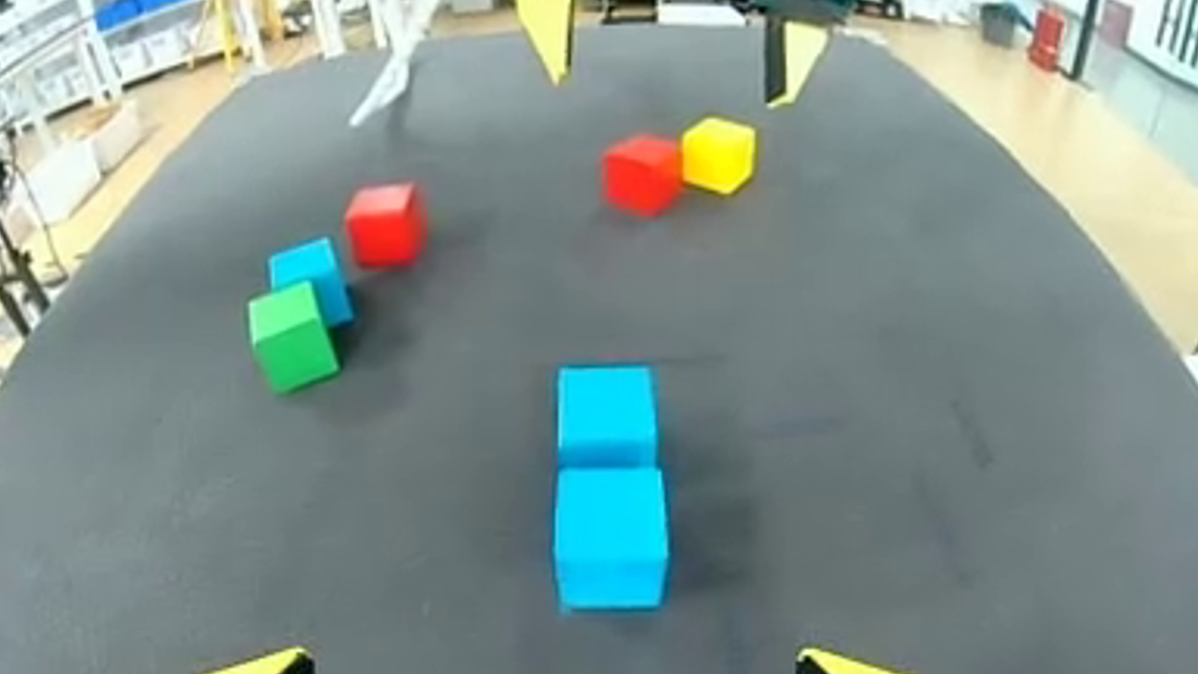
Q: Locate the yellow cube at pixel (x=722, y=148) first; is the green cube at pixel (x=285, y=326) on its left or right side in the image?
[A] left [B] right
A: A
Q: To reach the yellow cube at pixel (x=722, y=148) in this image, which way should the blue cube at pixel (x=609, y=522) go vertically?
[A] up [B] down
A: A
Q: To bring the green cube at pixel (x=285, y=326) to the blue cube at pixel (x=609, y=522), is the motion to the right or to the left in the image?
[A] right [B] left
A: A
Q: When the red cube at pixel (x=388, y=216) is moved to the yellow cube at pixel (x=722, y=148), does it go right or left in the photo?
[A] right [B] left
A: A
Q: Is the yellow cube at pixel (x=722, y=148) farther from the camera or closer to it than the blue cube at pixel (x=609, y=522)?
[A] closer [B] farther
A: B
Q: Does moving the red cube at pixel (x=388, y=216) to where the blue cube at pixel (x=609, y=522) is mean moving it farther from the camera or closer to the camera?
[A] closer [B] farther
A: A
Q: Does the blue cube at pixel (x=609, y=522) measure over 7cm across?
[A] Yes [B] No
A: B
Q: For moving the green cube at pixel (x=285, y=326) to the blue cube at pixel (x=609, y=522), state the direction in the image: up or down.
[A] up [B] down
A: B
